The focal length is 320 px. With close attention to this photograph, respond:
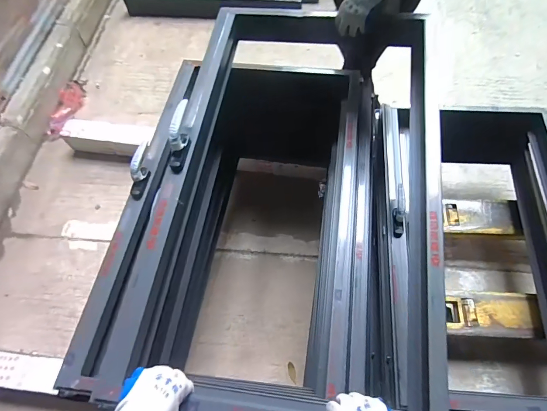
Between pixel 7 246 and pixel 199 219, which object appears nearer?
pixel 199 219

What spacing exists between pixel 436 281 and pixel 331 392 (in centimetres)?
29.6

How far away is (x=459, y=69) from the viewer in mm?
1705

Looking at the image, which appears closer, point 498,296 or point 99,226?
point 498,296

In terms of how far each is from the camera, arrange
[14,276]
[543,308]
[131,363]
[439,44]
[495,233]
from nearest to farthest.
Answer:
[131,363], [543,308], [495,233], [14,276], [439,44]

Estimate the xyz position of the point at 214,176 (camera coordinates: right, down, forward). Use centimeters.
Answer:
(-20.5, -9.9, 117.3)

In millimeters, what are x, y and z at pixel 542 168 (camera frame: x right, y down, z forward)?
(905, -122, 1010)

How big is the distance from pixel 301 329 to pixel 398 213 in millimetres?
592

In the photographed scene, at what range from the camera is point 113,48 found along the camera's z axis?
196.7cm

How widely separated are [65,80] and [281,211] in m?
1.367

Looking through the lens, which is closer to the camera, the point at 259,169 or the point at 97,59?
the point at 259,169

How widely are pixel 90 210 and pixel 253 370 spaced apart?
1.036m

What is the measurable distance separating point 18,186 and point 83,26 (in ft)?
3.196

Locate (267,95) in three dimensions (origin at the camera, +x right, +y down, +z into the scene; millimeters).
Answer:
(-19, -454, 1393)

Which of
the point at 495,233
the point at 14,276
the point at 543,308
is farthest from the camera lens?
the point at 14,276

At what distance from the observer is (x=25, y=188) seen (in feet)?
5.230

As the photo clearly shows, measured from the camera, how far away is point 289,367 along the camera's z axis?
111.0 cm

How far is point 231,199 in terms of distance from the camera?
1405 millimetres

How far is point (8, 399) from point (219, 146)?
1.110m

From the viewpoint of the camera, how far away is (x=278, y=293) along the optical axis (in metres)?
1.267

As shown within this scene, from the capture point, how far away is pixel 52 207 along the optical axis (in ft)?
5.022

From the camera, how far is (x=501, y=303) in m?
0.990

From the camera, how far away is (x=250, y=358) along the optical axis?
112.5cm
